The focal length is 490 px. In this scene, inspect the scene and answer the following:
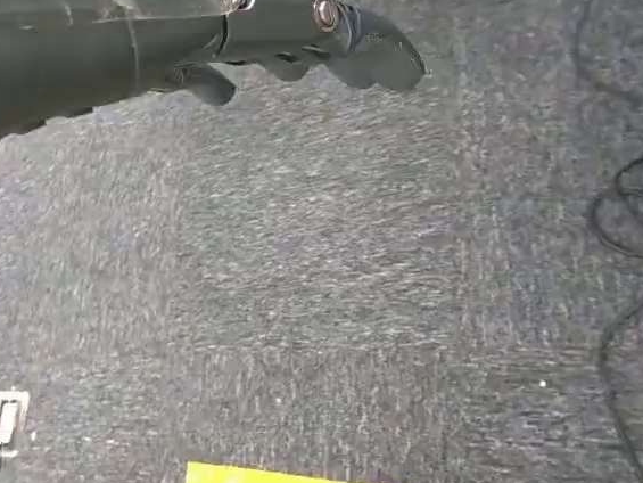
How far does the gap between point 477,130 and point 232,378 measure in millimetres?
489

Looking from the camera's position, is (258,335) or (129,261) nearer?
(258,335)

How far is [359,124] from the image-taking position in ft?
2.424

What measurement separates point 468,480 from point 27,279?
3.189 feet

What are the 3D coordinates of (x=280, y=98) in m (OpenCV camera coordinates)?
(-0.071, -0.246, 0.836)

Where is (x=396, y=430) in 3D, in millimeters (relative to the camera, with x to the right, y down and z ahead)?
(89, 224, 582)

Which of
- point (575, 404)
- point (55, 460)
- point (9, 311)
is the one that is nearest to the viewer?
point (575, 404)

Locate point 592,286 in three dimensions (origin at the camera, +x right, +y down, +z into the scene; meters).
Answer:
(0.288, 0.048, 0.524)

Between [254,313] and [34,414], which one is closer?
[254,313]

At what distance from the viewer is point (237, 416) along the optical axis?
27.42 inches

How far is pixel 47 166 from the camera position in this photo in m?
1.144

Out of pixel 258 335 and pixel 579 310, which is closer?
pixel 579 310

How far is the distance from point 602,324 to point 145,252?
72.8 cm

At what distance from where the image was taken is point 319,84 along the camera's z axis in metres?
0.801

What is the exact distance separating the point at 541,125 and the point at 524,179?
0.072 meters

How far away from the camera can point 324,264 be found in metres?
0.696

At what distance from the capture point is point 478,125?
0.642 m

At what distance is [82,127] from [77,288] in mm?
403

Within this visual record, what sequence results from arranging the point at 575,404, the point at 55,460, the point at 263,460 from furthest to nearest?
the point at 55,460 → the point at 263,460 → the point at 575,404

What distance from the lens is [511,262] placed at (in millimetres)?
572

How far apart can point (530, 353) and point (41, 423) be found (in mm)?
863

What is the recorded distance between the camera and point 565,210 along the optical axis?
22.03 inches

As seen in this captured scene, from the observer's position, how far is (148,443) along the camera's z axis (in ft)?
2.495
